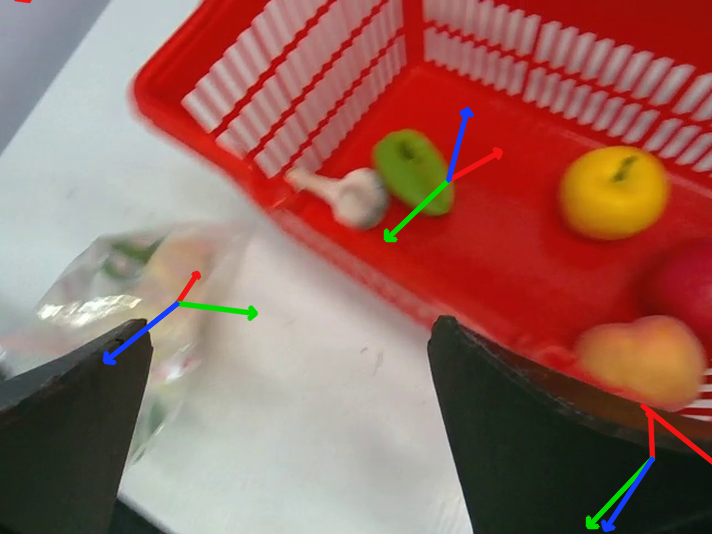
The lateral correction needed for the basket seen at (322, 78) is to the right.
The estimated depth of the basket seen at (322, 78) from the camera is 445 millimetres.
